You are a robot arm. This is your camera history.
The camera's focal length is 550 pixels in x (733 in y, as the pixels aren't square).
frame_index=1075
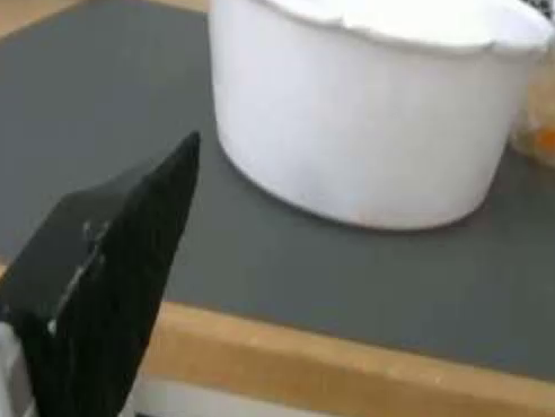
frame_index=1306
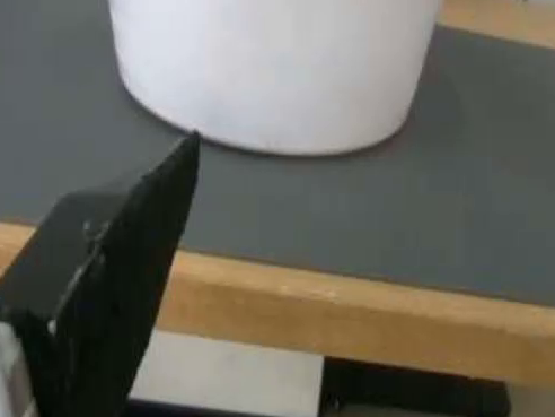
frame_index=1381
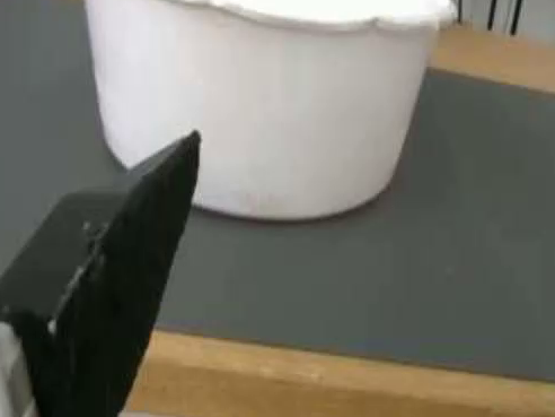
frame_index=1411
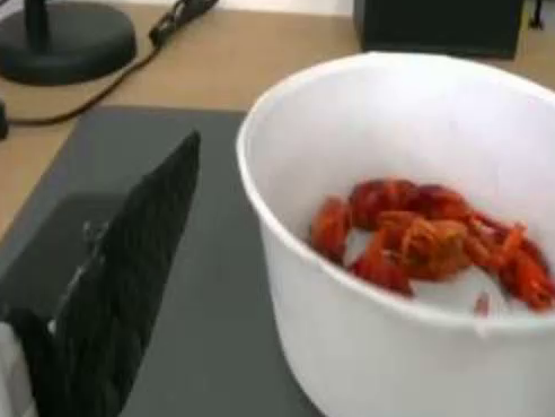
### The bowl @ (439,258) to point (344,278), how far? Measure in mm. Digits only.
132

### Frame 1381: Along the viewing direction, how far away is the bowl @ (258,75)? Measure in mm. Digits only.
272

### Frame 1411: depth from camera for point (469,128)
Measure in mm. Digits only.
378

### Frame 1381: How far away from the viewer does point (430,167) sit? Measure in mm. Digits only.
399

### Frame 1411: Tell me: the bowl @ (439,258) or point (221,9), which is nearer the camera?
bowl @ (439,258)

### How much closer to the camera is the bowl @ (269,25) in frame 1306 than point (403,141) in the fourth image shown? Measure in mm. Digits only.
118

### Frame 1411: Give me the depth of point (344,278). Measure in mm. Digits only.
230

